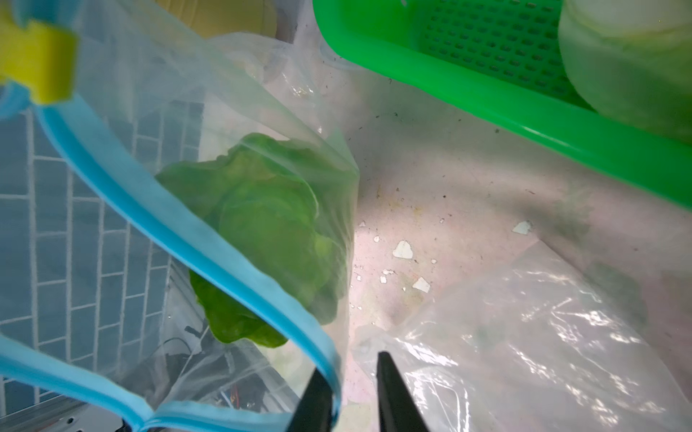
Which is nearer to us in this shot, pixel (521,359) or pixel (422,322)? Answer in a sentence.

Of pixel (521,359) and pixel (422,322), nearest the camera position is pixel (521,359).

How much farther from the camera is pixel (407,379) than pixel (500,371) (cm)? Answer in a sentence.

With pixel (500,371) set to zero depth, pixel (407,379) sits at 4.7 cm.

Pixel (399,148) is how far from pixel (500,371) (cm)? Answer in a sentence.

The vector from pixel (500,371) to pixel (399,148) has a length of 20.0 cm.

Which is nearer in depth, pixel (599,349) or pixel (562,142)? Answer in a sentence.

Comparing pixel (599,349) with pixel (562,142), the nearer to the camera is pixel (562,142).

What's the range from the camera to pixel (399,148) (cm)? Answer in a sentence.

Pixel (399,148) appears at a camera distance of 24.2 cm.

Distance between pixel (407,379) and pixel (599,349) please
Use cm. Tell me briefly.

Straight-line distance, pixel (407,379) to pixel (599,349): 15.1 cm.

